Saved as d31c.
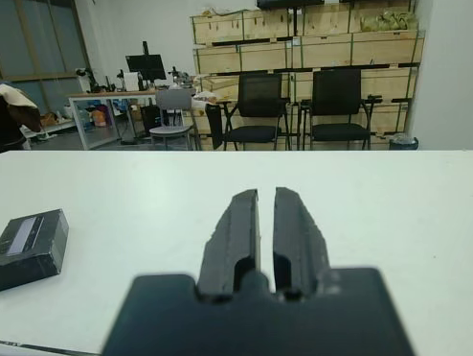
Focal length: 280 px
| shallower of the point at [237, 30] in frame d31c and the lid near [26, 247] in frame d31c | The lid near [26, 247] in frame d31c |
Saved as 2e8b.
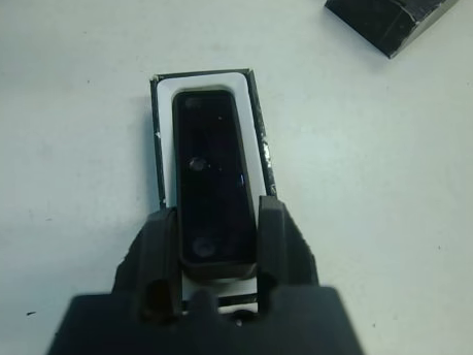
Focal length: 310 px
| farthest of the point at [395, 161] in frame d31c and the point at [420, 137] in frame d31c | The point at [420, 137] in frame d31c |
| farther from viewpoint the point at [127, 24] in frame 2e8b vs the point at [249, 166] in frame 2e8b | The point at [127, 24] in frame 2e8b |
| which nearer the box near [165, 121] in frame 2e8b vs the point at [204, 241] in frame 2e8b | The point at [204, 241] in frame 2e8b |
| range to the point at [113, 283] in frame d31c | 0.26 metres |
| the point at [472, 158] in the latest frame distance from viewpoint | 0.18 metres |
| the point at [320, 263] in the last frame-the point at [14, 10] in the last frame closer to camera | The point at [320, 263] in the last frame |
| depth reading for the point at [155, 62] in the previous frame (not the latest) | 4.56 metres |
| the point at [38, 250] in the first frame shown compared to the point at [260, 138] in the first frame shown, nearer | The point at [38, 250] in the first frame shown |
